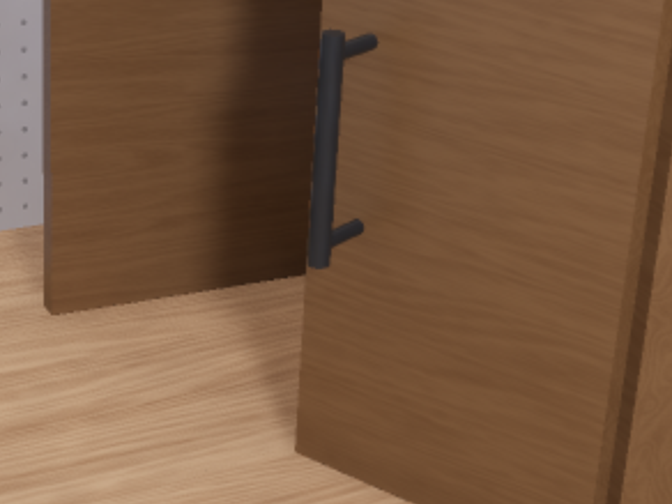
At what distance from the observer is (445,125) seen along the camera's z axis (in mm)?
768

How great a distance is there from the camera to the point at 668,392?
76.8cm

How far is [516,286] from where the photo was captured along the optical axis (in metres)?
0.770

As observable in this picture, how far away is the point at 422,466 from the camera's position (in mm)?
835

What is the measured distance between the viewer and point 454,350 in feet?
2.632

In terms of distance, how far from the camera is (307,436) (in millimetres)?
877

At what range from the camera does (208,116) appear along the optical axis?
101.1cm

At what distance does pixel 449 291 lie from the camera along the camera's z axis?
0.794m

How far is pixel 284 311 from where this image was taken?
3.424 feet
